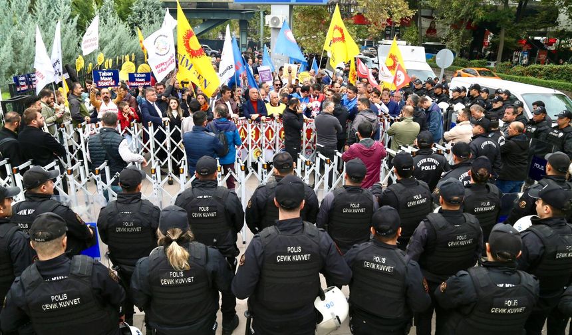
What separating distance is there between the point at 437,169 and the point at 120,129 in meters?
7.36

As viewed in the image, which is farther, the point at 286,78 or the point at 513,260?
the point at 286,78

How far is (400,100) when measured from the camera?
12008 mm

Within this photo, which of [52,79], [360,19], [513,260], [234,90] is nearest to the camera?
[513,260]

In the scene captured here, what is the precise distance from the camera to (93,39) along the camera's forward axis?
1219cm

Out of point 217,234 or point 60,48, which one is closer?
point 217,234

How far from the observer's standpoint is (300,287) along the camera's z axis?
3.53 m

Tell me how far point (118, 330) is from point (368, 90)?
1031 cm

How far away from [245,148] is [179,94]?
3345 millimetres

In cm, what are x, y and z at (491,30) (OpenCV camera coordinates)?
(2034, -1361, 4053)

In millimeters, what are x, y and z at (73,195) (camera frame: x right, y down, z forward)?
(-3630, 471, 6984)

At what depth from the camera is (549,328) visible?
4.71 m

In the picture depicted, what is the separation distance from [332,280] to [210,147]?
3.90 m

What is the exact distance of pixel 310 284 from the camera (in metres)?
3.58

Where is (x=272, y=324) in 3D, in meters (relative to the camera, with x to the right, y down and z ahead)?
(-0.12, 1.42, 3.70)

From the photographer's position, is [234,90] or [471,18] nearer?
[234,90]

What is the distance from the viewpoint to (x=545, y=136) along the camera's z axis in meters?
8.80

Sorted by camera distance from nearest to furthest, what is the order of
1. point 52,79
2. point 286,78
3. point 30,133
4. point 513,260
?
point 513,260
point 30,133
point 52,79
point 286,78

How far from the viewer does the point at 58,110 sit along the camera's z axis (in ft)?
29.7

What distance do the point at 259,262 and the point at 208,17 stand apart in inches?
1925

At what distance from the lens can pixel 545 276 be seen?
4.20m

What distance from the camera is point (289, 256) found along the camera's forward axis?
343 cm

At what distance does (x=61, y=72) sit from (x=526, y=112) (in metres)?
12.9
